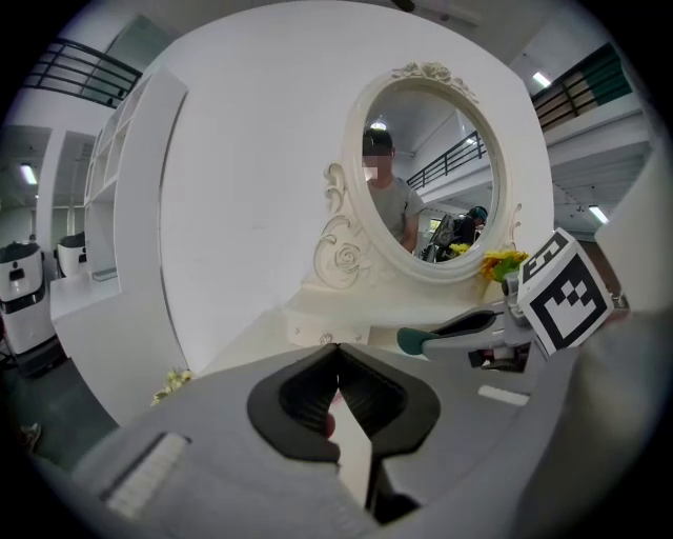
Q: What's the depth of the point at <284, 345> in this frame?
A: 32.0 centimeters.
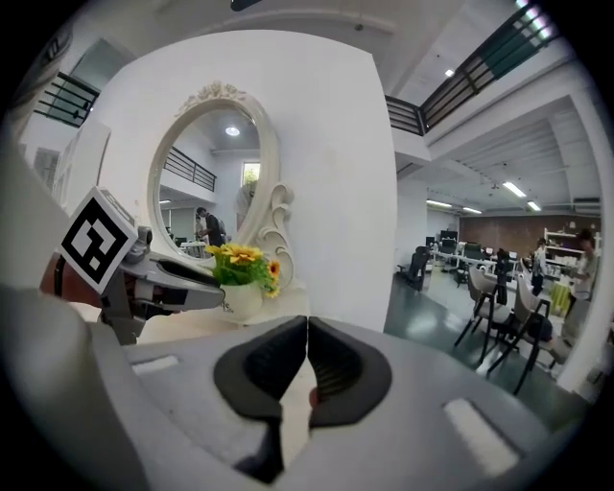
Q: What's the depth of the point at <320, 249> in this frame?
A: 42.7 centimeters.
